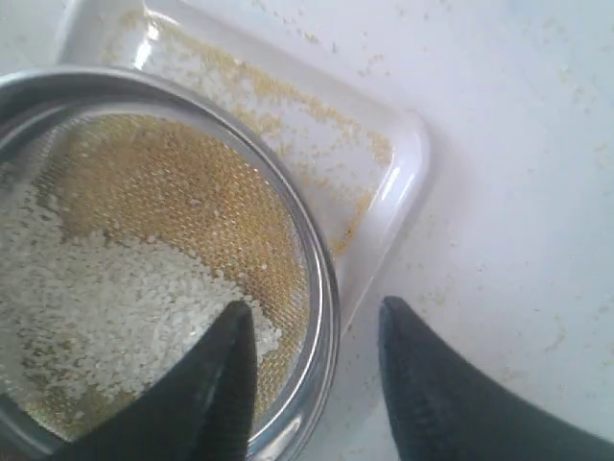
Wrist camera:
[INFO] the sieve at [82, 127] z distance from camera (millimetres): 226
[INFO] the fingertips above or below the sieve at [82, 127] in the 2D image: below
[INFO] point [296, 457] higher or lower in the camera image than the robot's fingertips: lower
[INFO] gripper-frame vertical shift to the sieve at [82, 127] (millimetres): up by 32
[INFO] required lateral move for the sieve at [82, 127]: left
